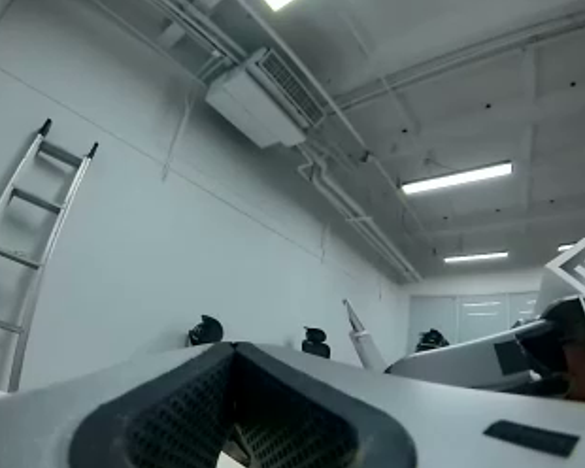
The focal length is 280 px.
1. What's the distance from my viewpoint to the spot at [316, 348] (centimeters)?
Around 310.2 centimeters.
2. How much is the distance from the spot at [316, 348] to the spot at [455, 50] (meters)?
~3.319 meters
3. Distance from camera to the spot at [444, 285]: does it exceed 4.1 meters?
Yes
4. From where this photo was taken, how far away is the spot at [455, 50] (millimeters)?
It's 2291 millimeters away.
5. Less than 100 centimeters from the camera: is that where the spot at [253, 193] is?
No
